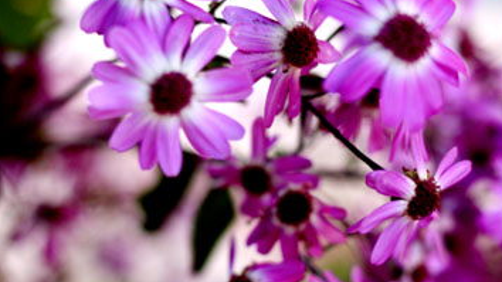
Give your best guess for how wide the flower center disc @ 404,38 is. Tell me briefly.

About 0.4 inches.

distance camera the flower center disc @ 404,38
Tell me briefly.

Around 7.8 inches.

